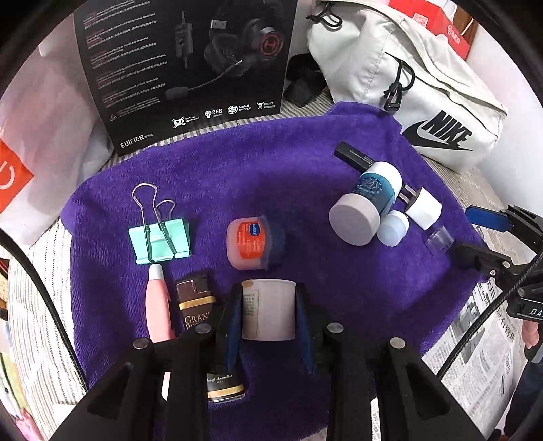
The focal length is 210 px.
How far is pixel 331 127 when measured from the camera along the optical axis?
0.601 ft

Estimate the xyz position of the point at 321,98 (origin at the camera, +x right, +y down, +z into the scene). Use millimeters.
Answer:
(87, -224, 277)

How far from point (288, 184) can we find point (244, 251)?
80 millimetres

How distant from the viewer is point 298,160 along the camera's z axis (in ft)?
0.603

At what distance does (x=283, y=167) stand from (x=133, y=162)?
12.9 centimetres

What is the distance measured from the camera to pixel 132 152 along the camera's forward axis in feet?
0.617

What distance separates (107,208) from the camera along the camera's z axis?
5.03 inches

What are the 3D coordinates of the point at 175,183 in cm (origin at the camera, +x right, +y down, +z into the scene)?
(-7.5, -4.3, 15.4)

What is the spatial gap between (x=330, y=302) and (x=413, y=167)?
179mm

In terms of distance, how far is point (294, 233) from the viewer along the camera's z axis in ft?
0.491

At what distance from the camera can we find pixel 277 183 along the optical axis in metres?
0.170

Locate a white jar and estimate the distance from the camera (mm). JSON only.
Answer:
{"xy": [269, 314], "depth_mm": 97}

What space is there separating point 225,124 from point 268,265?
182mm

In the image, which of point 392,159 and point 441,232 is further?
point 392,159

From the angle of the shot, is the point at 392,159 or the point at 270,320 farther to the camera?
the point at 392,159

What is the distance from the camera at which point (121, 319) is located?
0.341 ft

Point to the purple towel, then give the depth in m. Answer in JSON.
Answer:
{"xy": [305, 163], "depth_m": 0.184}

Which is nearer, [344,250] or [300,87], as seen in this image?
[344,250]

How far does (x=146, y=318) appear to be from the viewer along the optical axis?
11.1 cm
